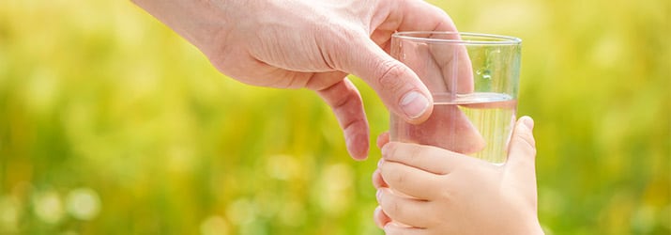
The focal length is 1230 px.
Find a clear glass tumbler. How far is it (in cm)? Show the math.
Position in the image: (463, 90)
Edge pixels: (437, 32), (494, 163)
Size in the image = sqrt((494 - 437)^2 + (163 - 32)^2) = 143 px
True size: about 8.0 cm
Depth = focal length * true size / size in the image = 1230 * 8.0 / 143 = 68.8 cm
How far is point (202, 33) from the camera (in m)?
0.779
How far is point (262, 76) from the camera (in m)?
0.804
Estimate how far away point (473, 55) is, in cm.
68.0
